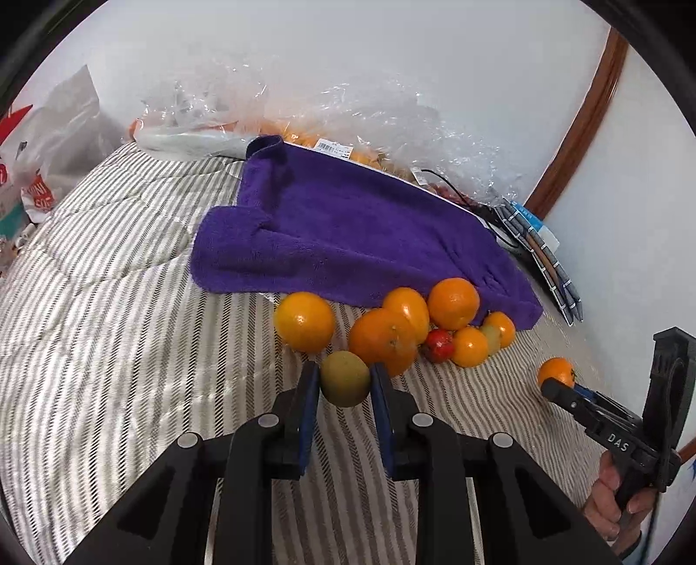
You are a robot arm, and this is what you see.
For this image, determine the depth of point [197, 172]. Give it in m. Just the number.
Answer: 0.242
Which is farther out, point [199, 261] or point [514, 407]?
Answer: point [514, 407]
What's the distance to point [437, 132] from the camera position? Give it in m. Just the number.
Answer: 0.427
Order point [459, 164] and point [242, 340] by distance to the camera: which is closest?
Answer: point [242, 340]
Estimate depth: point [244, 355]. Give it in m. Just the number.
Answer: 0.136
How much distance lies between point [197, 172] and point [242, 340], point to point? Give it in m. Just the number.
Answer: 0.222
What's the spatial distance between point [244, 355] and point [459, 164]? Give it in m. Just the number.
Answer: 0.538
